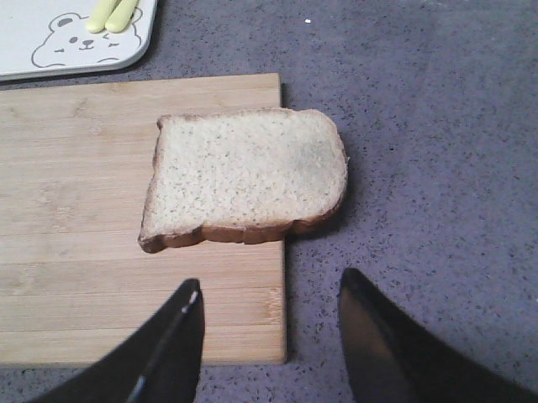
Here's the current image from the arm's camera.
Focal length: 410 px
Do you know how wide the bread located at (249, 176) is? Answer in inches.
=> About 5.3 in
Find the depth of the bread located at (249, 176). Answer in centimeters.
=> About 28.4 cm
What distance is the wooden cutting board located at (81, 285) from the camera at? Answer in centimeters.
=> About 26.9 cm
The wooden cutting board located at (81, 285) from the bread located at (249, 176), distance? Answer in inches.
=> About 5.1 in
